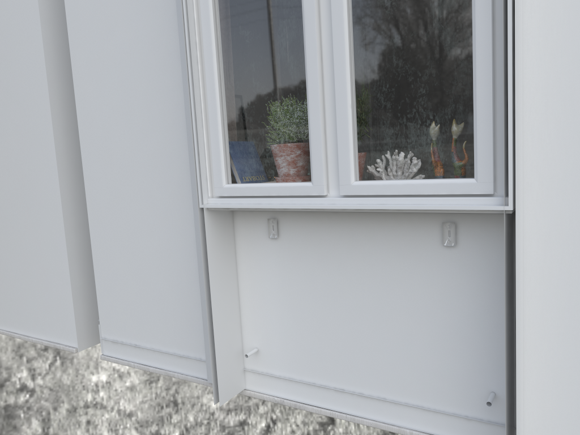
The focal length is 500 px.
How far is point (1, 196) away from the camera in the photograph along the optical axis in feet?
9.51

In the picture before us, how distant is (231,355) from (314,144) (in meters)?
0.95

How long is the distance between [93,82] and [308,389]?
169cm

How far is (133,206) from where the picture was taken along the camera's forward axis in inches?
91.8

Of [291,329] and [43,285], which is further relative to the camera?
[43,285]

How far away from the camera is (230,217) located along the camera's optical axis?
2019 millimetres

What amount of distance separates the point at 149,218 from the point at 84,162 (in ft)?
1.63

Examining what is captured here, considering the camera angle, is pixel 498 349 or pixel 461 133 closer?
pixel 461 133

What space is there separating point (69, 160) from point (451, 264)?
2030 mm

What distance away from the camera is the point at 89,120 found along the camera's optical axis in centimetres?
241

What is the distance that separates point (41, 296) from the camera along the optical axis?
111 inches

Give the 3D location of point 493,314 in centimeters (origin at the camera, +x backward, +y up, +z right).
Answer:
(-155, -31, 63)

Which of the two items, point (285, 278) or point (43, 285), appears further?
point (43, 285)

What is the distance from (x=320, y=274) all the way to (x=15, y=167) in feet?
6.37

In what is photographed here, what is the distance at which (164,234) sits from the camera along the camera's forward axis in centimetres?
225

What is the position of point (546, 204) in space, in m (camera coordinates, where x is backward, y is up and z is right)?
(-1.41, 0.03, 0.72)

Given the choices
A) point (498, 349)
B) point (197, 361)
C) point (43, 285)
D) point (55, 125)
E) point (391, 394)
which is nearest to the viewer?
point (498, 349)

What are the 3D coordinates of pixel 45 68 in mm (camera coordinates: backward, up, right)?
(-2531, 740, -1231)

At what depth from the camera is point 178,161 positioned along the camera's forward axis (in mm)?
2148

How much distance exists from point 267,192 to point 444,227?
61cm

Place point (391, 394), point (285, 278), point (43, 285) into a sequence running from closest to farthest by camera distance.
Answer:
1. point (391, 394)
2. point (285, 278)
3. point (43, 285)

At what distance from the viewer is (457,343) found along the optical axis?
162 cm

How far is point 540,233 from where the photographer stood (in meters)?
1.43
